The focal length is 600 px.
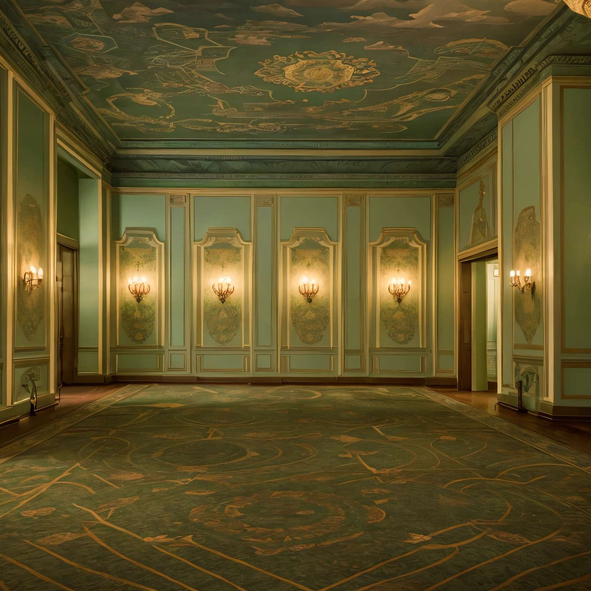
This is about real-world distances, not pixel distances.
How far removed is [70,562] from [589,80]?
22.6 feet

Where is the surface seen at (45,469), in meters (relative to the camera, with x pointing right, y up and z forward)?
(-1.84, -1.28, 4.47)

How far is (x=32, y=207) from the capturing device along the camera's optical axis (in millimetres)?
7054

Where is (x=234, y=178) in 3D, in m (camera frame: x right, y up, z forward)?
(-1.15, 2.21, 11.22)

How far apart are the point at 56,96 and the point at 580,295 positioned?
6900 millimetres

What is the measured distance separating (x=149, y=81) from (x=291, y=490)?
19.2 feet

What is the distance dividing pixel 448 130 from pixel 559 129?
125 inches

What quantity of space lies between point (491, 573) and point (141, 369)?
920 cm

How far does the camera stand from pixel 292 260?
1117 cm

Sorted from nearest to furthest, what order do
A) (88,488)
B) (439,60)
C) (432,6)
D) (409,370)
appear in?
(88,488) < (432,6) < (439,60) < (409,370)

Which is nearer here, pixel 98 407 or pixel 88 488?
pixel 88 488

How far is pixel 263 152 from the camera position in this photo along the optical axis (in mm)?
10590

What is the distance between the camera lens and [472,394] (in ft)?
32.2

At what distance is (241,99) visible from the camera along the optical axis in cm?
835

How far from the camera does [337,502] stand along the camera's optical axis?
3639mm

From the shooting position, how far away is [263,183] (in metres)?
11.2

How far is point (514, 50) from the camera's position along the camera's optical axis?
6.76 m

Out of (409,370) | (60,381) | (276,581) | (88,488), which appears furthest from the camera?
(409,370)

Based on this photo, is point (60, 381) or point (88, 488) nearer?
point (88, 488)

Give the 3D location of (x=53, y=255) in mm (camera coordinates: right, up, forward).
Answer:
(-3108, 513, 7689)

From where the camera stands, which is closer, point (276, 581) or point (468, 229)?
point (276, 581)

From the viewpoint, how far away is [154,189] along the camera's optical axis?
36.8 feet

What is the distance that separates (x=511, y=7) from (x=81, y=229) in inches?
309
